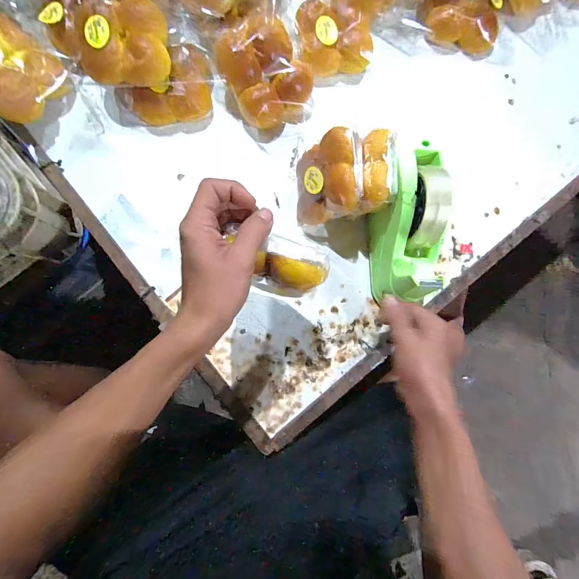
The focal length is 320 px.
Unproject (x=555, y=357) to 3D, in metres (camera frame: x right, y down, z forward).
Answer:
(0.644, 0.166, 0.783)

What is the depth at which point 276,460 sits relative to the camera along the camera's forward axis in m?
0.426

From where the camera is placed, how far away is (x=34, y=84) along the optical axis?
0.395m

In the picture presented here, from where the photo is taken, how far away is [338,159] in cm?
37.7

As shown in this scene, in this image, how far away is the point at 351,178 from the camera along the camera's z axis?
14.57 inches

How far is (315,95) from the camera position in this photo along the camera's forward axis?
0.459 metres

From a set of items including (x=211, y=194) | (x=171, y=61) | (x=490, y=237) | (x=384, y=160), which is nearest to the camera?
(x=211, y=194)

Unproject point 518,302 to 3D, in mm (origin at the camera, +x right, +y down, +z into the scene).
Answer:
(566, 31, 798)

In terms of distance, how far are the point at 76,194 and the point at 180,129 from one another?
0.161m

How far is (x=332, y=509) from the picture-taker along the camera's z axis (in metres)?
0.403

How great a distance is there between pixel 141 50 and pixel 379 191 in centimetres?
32.3

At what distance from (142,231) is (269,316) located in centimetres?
20.4

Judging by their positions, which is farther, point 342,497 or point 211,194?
point 342,497

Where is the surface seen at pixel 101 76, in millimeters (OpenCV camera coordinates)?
(-225, -255, 387)

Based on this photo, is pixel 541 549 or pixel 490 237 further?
pixel 541 549

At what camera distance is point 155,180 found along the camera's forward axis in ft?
1.446

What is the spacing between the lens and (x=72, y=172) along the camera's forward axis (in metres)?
0.425

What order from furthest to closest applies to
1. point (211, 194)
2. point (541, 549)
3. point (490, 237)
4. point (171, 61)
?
point (541, 549) → point (490, 237) → point (171, 61) → point (211, 194)

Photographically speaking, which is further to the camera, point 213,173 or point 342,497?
point 213,173

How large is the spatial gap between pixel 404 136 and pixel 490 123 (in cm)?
14.8

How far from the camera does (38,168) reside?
41.6 centimetres

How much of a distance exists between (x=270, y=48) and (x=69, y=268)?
0.404 metres

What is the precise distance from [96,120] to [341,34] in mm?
351
